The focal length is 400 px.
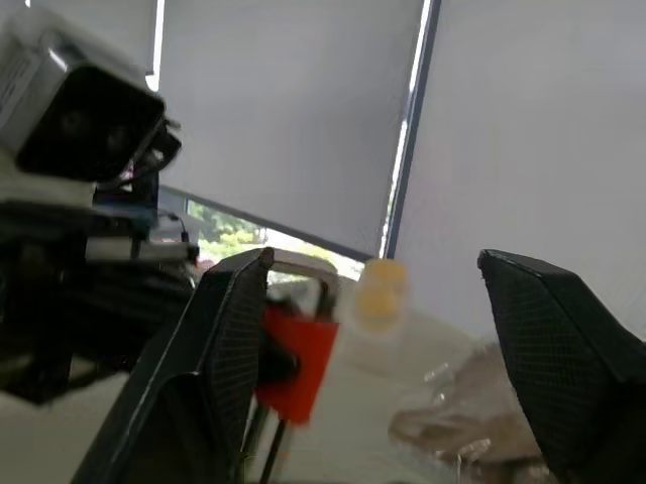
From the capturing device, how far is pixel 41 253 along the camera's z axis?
11.6 cm

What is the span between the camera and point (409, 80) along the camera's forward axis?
934mm

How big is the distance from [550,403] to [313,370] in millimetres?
67

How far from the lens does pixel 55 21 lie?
114 millimetres

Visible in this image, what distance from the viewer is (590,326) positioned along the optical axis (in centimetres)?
6.6

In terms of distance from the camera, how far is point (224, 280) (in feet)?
0.255

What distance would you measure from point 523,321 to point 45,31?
14.4 centimetres

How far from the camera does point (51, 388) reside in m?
0.125

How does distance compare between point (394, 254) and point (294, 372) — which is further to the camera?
point (394, 254)

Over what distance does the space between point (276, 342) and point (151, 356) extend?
0.189 feet

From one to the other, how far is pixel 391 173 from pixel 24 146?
3.061ft

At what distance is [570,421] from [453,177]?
869 millimetres

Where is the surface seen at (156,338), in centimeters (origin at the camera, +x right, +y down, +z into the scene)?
(-2.7, 1.6, 6.7)

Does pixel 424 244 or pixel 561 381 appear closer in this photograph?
pixel 561 381

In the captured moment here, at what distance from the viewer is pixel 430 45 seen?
883mm

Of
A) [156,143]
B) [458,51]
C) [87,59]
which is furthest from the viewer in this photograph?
[458,51]

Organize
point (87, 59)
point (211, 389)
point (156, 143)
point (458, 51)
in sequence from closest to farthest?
point (211, 389) → point (87, 59) → point (156, 143) → point (458, 51)

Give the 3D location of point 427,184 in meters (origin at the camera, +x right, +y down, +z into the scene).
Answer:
(0.250, -0.132, 0.920)

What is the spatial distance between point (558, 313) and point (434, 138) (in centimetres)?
88.8

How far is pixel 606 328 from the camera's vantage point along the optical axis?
0.065 metres

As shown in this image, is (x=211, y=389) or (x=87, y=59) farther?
(x=87, y=59)

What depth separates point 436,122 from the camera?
889 mm

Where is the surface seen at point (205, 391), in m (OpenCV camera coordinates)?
(-0.017, 0.023, 0.061)
